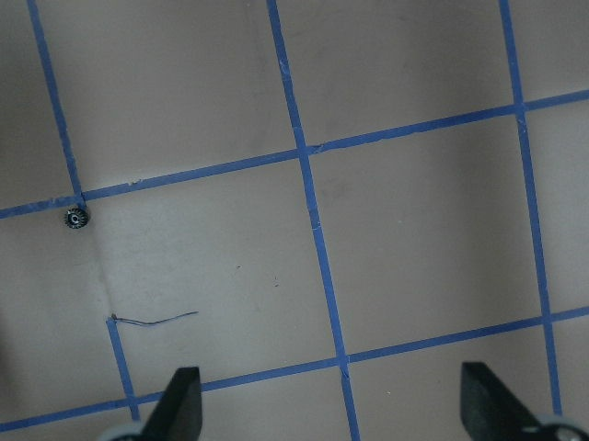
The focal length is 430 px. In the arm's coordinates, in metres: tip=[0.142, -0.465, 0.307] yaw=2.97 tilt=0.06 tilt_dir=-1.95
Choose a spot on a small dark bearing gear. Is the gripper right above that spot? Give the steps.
Small dark bearing gear: at (76, 218)
Where the gripper would land: (304, 258)
Gap right in the picture ≈ -0.244 m
Gap up in the picture ≈ 0.051 m
Picture right, in the arm's axes = (cos(yaw), sin(yaw)) = (cos(2.97), sin(2.97)) = (-0.985, 0.171)
Picture up, in the arm's axes = (-sin(yaw), cos(yaw)) = (-0.171, -0.985)
Move = gap right · picture right + gap up · picture up = -0.244 · (-0.985, 0.171) + 0.051 · (-0.171, -0.985) = (0.232, -0.092) m
Goal = tip + move = (0.142, -0.465) + (0.232, -0.092) = (0.374, -0.557) m
Distance to move = √(0.232² + (-0.092)²) = 0.250 m
Lined up (within 0.02 m)? 0.250 ≥ 0.02, so no
